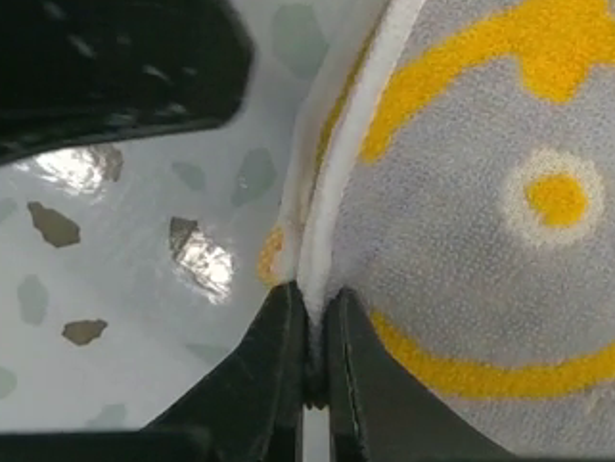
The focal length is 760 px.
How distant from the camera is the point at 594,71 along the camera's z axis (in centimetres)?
14.4

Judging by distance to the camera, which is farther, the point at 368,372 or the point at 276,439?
the point at 368,372

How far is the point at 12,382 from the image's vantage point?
177mm

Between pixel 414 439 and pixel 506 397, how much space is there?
0.268 ft

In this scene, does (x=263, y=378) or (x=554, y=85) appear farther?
(x=554, y=85)

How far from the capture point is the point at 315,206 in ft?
0.45

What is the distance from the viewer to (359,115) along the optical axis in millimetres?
137

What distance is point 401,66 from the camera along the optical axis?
14.3 cm

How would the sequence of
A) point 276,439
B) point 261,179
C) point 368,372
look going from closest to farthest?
point 276,439 → point 368,372 → point 261,179

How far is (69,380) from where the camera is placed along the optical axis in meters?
0.18

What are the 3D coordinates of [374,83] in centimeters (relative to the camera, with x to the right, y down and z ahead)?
(1.2, -2.7, 13.8)

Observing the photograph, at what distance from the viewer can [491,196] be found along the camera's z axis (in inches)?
5.77

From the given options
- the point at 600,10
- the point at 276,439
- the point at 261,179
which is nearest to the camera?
the point at 276,439

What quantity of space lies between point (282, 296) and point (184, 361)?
0.155 ft

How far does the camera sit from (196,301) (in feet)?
0.56

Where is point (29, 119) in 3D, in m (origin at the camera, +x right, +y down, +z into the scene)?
(-0.029, -0.012, 0.079)

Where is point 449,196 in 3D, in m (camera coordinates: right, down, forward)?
(0.028, -0.007, 0.147)

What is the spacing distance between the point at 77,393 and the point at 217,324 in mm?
37

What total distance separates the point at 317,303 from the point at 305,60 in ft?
0.18

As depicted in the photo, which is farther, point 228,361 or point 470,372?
point 470,372

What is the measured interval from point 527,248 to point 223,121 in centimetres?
7.4

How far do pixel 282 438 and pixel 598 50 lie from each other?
103 mm

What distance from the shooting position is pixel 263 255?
0.17 meters
